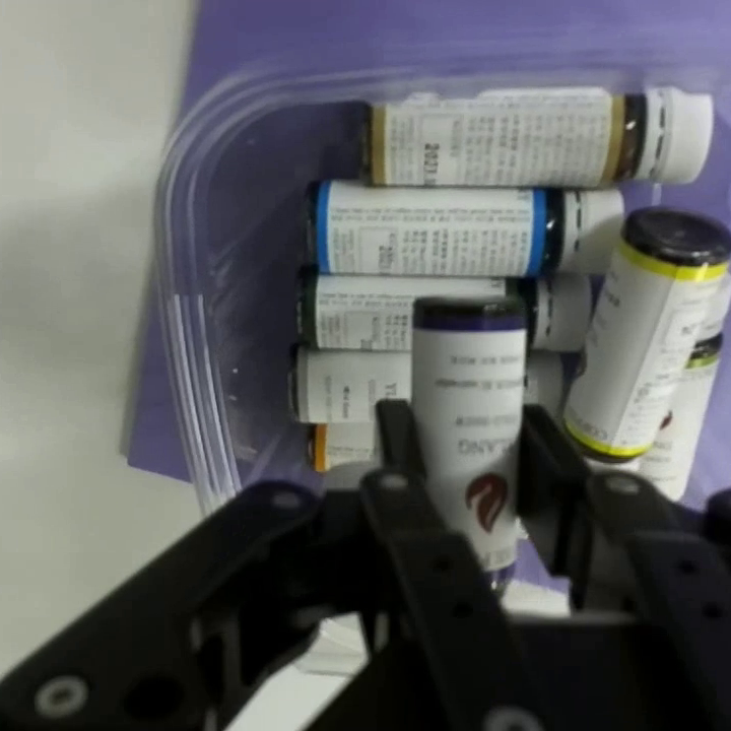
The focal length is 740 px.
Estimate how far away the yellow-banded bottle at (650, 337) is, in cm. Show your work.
Real span ≈ 2.4 cm
Edge pixels: (592, 318), (692, 351)
Apparent span = sqrt((692 - 592)^2 + (351 - 318)^2) = 105 px
Distance from the camera = focal length * real span / apparent span = 740 * 2.4 / 105 = 16.9 cm
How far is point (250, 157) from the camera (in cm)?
20.3
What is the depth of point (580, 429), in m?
0.196
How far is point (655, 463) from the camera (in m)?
0.215
